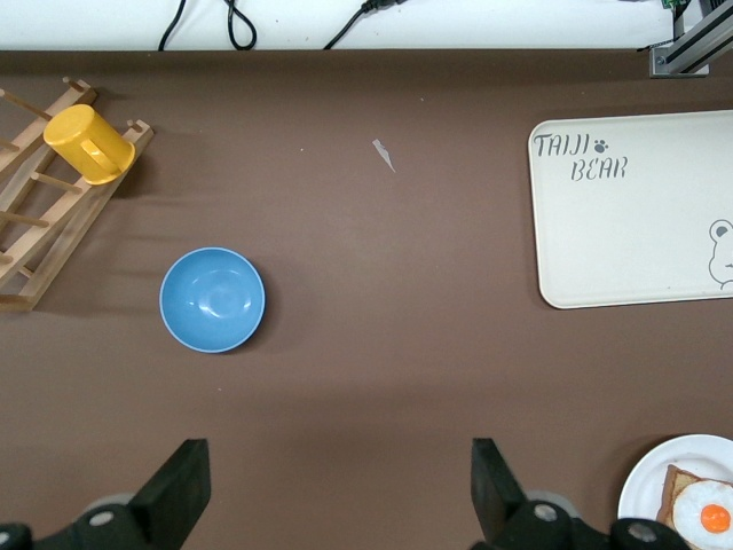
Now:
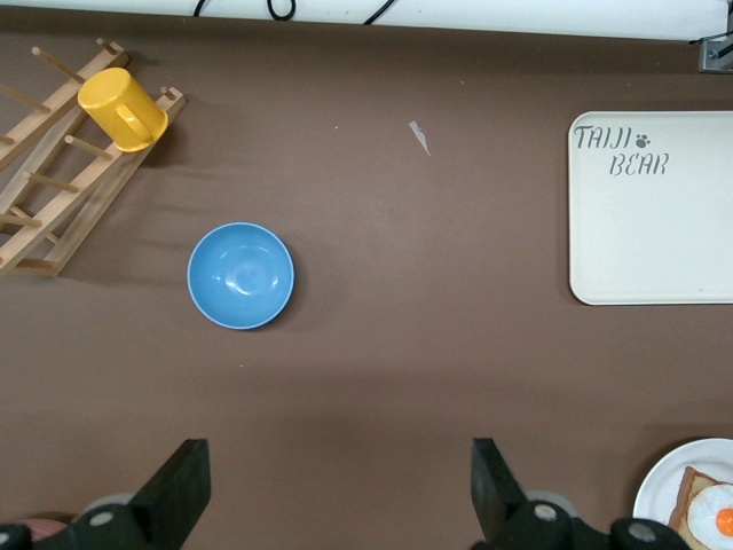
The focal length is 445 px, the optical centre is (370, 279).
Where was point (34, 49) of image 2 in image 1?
[0, 91]
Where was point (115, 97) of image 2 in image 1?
[79, 133]
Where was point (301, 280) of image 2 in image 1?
[275, 300]
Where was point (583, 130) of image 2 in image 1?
[542, 138]
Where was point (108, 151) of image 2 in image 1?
[77, 185]
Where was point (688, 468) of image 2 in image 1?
[671, 466]
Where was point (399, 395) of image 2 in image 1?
[377, 410]
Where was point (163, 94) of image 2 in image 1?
[130, 127]
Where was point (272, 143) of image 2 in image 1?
[239, 168]
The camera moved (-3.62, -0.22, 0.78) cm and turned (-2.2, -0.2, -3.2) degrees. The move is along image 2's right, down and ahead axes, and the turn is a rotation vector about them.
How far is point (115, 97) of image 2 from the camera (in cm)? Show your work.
Same point in image 1: (79, 133)
Lens distortion: small
Without the rotation = (79, 133) rotated by (2.2, 0.2, 3.2) degrees = (86, 98)
Shift in x = 86 - 115 = -29 px
Pixels from centre = 86 - 370 = -284 px
Depth = (focal length · move right - pixels from centre · move ahead) / shift = (445 · (-3.62) - (-284) · 0.78) / (-29) = (-1610.9 - (-221.52)) / (-29) = -1389.38 / (-29) = 47.9 cm
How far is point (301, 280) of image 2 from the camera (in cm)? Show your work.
Same point in image 1: (275, 300)
Lens distortion: small
Without the rotation = (275, 300) rotated by (2.2, 0.2, 3.2) degrees = (276, 278)
Shift in x = 276 - 301 = -25 px
Pixels from centre = 276 - 370 = -94 px
Depth = (focal length · move right - pixels from centre · move ahead) / shift = (445 · (-3.62) - (-94) · 0.78) / (-25) = (-1610.9 - (-73.32)) / (-25) = -1537.58 / (-25) = 61.5 cm
